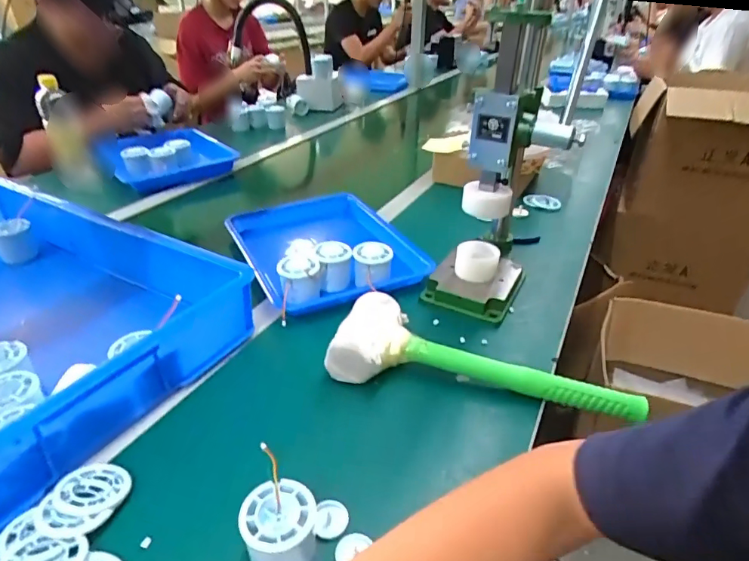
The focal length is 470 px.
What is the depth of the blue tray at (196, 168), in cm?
113.3
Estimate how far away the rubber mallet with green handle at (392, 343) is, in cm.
53.6
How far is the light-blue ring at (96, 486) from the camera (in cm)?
40.9
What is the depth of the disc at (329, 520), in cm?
40.3
